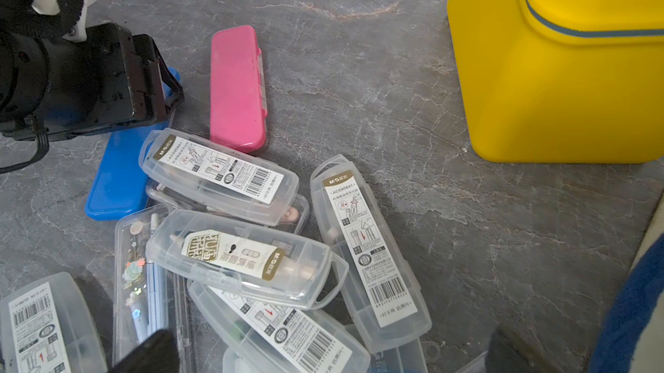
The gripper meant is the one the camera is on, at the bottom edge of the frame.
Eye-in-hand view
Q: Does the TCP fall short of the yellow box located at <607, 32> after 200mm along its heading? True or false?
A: false
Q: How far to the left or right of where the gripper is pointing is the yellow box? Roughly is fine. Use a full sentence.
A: The TCP must translate sideways to align with the yellow box, by 135mm to the right.
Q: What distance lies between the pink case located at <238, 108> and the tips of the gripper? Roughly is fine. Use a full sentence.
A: From the end effector fingertips to the pink case it is 252mm.
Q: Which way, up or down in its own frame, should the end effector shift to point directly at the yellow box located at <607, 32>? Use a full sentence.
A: In the tool frame, pointing straight at the yellow box located at <607, 32> requires the gripper to move up.
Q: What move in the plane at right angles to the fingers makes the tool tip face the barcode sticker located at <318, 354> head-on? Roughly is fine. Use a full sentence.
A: Lining the jaws up with the barcode sticker located at <318, 354> requires a translation of 5mm to the left and 70mm down.
